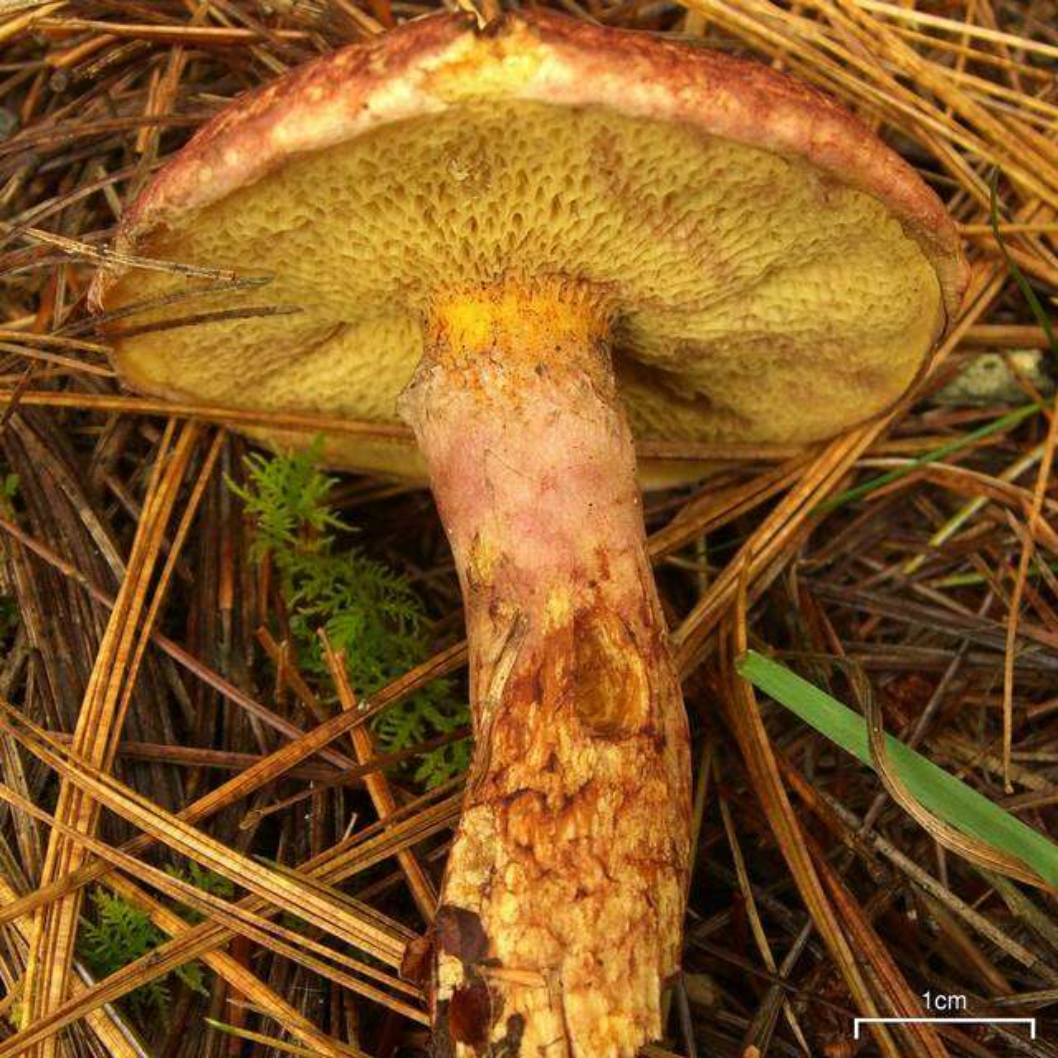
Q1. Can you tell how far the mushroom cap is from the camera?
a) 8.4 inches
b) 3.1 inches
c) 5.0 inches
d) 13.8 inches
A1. b

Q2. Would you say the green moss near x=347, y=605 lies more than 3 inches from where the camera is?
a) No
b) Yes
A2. b

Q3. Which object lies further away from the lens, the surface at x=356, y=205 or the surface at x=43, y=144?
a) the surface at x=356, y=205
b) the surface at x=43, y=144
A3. b

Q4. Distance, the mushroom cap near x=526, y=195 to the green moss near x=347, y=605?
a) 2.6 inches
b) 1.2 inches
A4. b

